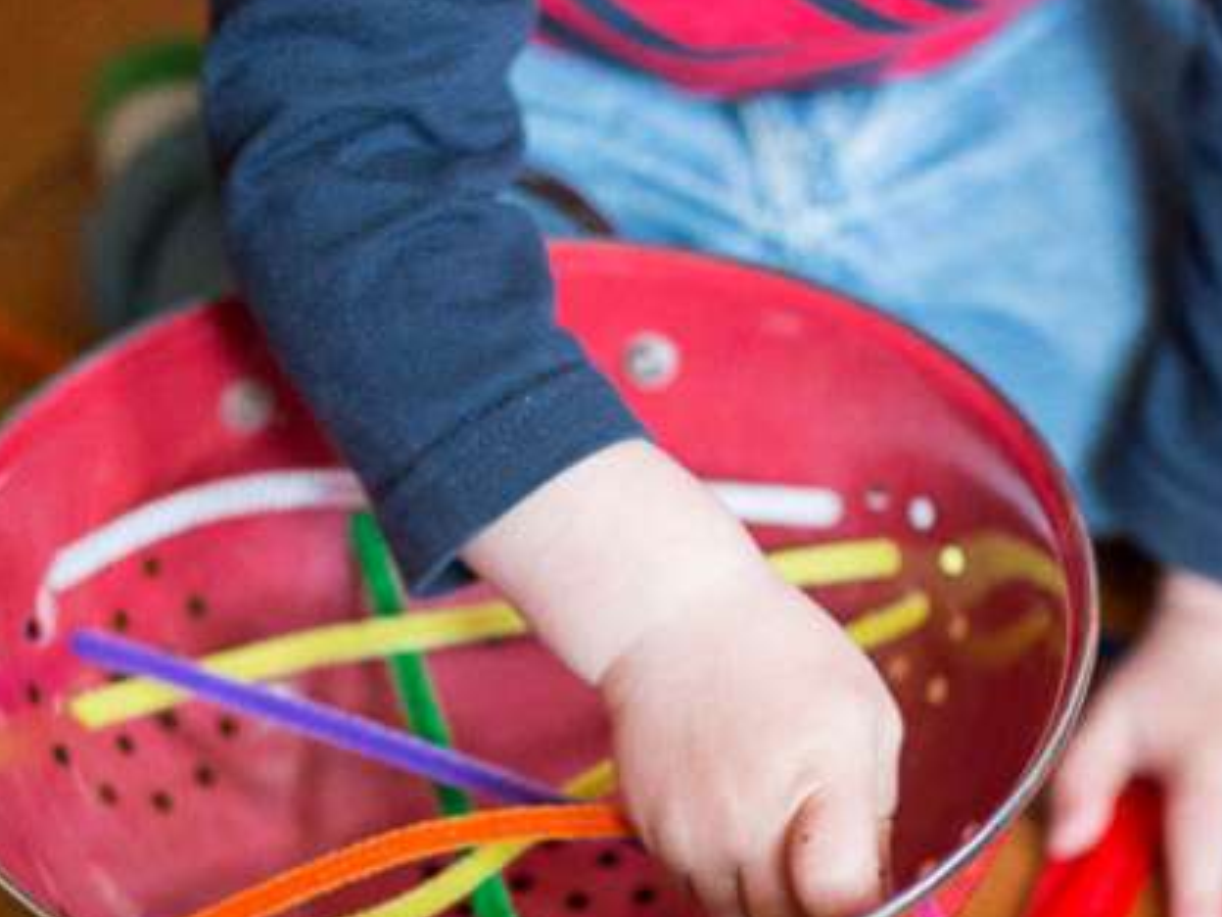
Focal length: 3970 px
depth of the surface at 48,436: 31 inches
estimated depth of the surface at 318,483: 33 inches
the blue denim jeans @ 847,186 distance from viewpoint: 36 inches
